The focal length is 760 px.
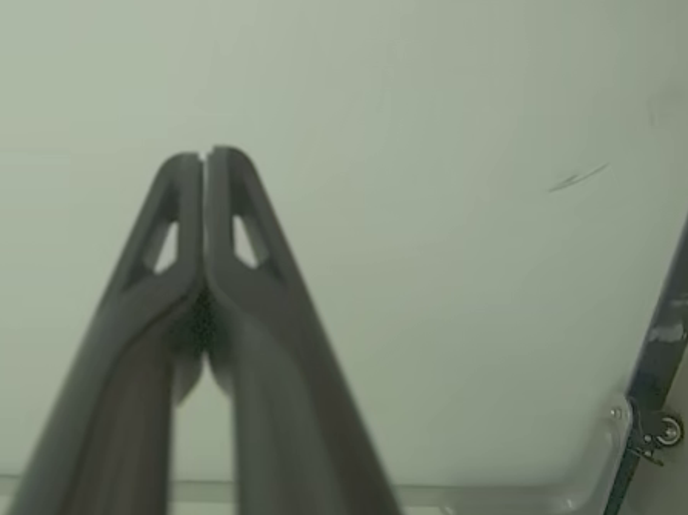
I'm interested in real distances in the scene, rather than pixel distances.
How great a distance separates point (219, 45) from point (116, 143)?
0.15 metres

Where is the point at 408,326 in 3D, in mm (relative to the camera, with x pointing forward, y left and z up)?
(933, -71, -80)

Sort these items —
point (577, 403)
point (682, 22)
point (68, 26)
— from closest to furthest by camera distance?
point (68, 26) < point (682, 22) < point (577, 403)

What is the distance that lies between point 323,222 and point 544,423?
417 mm

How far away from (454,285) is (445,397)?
0.17 metres

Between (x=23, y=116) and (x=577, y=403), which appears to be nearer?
(x=23, y=116)

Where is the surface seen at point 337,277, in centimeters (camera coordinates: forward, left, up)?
(88.0, 0.9, -2.2)

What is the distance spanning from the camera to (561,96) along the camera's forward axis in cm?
80.8

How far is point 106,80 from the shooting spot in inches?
27.93

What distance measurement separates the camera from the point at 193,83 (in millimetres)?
729

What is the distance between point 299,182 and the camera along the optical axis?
0.81 metres

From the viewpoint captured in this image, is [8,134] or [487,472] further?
[487,472]

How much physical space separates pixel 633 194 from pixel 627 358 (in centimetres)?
22.7

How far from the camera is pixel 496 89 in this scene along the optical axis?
0.79m

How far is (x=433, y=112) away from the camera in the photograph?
2.603 feet

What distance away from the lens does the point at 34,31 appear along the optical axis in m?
0.67

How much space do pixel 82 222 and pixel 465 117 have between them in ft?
1.36

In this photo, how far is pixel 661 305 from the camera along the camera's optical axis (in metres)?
0.96

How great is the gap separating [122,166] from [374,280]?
12.41 inches

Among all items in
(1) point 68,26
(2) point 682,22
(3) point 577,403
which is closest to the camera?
(1) point 68,26

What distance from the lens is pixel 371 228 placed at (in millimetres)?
854

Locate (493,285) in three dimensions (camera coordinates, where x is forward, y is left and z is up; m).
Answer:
(0.919, -0.163, -0.030)
